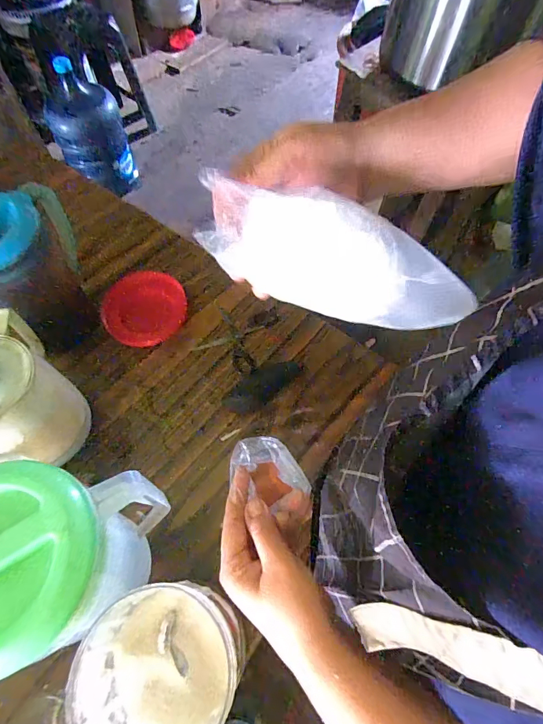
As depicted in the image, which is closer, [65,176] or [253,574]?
[253,574]

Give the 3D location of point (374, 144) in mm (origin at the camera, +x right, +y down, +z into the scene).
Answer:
(71, -150, 270)

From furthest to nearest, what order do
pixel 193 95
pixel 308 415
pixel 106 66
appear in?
pixel 193 95
pixel 106 66
pixel 308 415

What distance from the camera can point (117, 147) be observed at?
5.619ft

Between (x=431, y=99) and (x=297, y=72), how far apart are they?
2329 millimetres

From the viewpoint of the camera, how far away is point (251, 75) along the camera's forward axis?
230.5 centimetres

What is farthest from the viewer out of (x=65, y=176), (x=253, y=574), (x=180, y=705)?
(x=65, y=176)

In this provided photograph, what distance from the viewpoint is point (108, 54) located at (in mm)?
1823

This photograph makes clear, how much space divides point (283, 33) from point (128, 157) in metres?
1.294

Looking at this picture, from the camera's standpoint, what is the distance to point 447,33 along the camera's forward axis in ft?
3.077

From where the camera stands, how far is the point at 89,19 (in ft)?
5.593

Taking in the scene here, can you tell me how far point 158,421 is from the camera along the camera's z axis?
63.1cm

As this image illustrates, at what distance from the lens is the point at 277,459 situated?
1.154 feet

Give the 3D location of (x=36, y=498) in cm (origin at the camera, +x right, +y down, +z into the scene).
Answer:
(-19.0, 11.1, 32.1)

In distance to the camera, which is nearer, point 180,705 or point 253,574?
point 253,574

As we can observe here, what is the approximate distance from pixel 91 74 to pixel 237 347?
190.4 centimetres

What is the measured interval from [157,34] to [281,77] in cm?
69.5

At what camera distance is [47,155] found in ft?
4.760

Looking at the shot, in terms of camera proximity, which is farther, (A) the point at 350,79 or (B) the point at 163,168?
(B) the point at 163,168

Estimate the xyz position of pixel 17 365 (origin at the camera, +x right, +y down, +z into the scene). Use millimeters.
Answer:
(-285, 4, 443)

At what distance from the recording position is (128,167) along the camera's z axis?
5.390ft

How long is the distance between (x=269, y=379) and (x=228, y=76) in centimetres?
234.4

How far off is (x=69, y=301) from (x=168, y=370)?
0.202 metres
